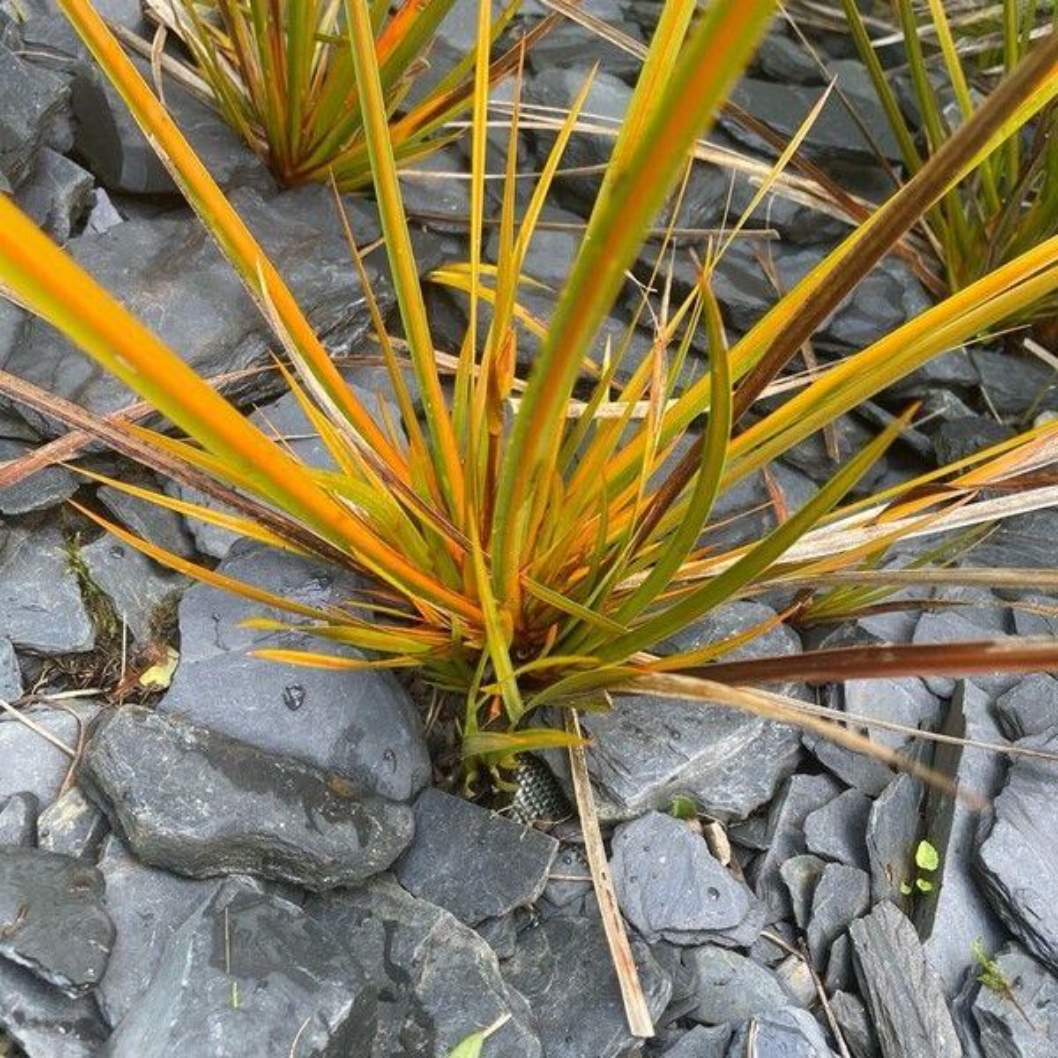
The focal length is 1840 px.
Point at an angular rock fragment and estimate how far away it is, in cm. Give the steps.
Location: (233, 804)
Edges: (85, 762), (399, 854)
Span in pixels = sqrt((399 - 85)^2 + (854 - 762)^2) = 327 px
Actual span: about 8.3 cm
Distance = focal length * actual span / span in pixels = 1840 * 8.3 / 327 = 46.7 cm
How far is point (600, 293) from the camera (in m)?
0.325
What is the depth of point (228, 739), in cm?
48.2
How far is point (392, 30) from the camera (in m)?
0.556
